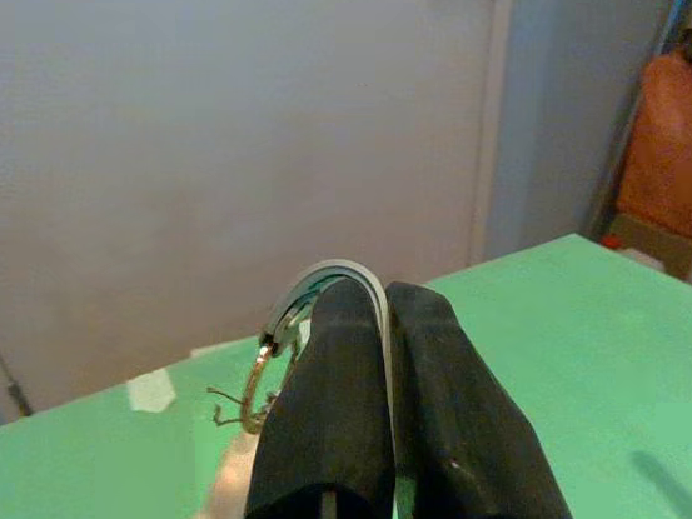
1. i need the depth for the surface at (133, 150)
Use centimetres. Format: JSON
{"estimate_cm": 67.8}
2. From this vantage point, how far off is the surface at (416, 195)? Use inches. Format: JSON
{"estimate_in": 35.7}
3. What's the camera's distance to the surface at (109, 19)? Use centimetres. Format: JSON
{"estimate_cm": 59.3}
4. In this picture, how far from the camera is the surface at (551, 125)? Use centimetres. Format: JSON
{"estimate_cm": 95.5}
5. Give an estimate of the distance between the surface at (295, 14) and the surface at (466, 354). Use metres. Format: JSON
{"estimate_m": 0.706}
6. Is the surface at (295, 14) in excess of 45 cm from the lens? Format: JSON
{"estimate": true}
